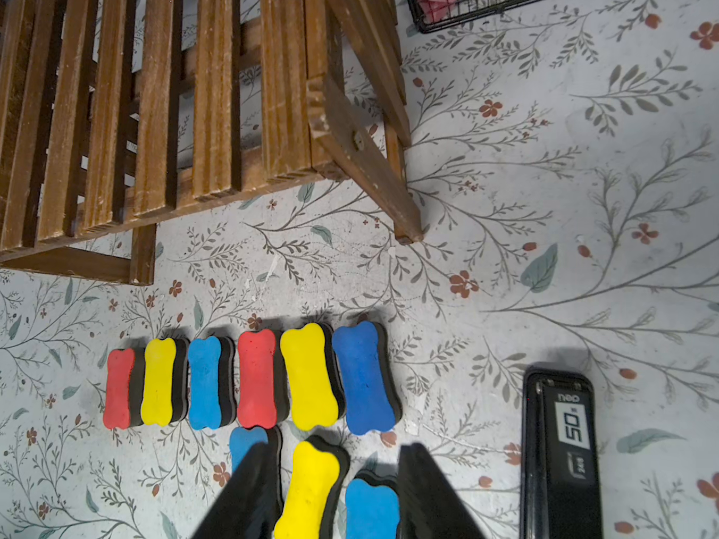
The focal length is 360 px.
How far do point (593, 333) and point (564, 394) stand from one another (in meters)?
0.05

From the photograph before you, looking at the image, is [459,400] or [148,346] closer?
[459,400]

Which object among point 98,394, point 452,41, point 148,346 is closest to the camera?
point 452,41

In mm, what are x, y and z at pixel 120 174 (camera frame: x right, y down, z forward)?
(-137, -51, 195)

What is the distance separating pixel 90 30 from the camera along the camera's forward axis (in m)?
0.23

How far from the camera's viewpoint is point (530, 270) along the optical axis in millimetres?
252

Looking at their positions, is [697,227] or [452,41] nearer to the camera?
[697,227]

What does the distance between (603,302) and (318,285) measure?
0.661ft

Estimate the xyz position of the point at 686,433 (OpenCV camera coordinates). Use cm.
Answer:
(18.1, 8.5, 21.3)

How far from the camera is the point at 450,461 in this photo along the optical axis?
0.25 metres

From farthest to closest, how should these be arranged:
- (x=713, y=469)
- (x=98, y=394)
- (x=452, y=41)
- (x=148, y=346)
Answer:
(x=98, y=394)
(x=148, y=346)
(x=452, y=41)
(x=713, y=469)

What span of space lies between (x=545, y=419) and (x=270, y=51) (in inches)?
8.91

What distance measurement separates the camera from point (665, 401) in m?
0.22

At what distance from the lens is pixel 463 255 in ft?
0.88

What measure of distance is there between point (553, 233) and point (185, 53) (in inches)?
10.07

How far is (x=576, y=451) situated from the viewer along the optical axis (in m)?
0.19

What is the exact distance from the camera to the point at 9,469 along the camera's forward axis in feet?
1.34

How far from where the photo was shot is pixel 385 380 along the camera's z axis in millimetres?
258

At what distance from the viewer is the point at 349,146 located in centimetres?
14.3

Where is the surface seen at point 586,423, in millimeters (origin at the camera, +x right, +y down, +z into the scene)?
(118, 75, 197)

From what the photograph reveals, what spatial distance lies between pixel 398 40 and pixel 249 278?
237 millimetres

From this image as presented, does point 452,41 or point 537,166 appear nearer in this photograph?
point 537,166

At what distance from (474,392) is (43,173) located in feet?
1.06
